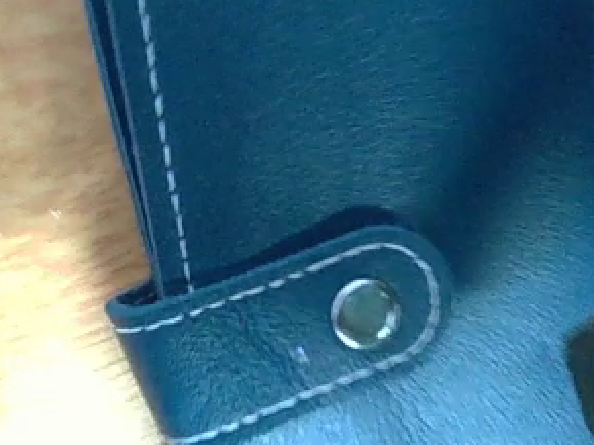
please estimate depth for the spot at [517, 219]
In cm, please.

About 11.5 centimeters from the camera.

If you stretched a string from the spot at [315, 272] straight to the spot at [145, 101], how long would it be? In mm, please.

Best guess: 29 millimeters.

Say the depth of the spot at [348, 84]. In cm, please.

I'd say 10.2 centimeters.

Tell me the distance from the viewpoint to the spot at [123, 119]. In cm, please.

Close to 10.0 centimeters.

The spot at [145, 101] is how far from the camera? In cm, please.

Close to 9.5 centimeters.

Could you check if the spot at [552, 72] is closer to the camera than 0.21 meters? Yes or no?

yes

